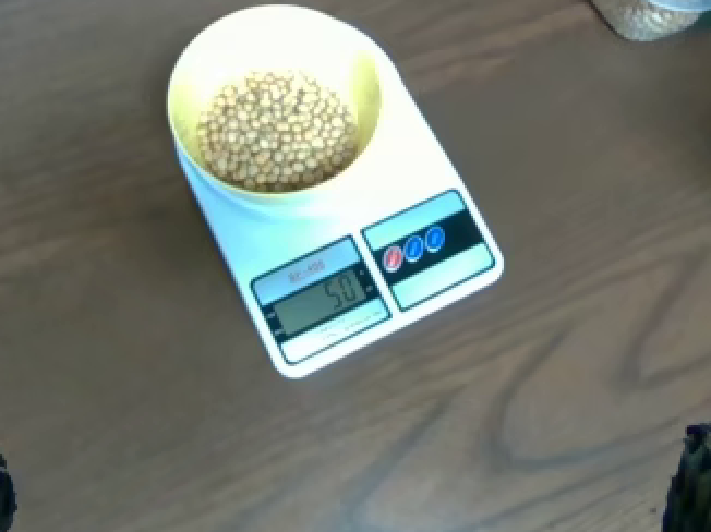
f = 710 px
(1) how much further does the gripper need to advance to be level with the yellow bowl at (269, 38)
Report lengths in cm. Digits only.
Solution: 35.2
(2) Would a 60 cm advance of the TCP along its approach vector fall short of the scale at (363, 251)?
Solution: No
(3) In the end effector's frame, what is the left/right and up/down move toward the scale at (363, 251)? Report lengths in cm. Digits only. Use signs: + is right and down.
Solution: [+1.0, +12.4]
